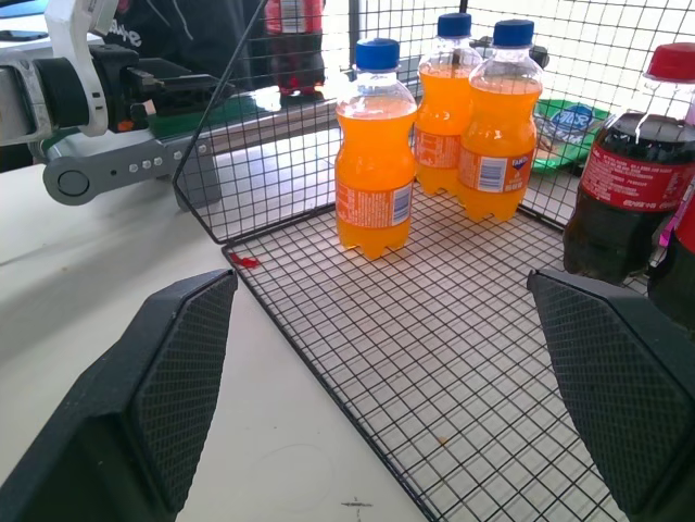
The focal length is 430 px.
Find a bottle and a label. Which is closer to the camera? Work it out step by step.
Bottle: pixel (375, 162), depth ≈ 30.5 cm
Label: pixel (621, 182), depth ≈ 26.9 cm
Depths: 26.9 < 30.5
Closer: label
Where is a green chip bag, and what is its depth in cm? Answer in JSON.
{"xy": [568, 125], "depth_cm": 54.2}
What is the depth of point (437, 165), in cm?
41.4
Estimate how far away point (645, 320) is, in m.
0.069
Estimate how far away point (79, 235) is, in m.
0.409
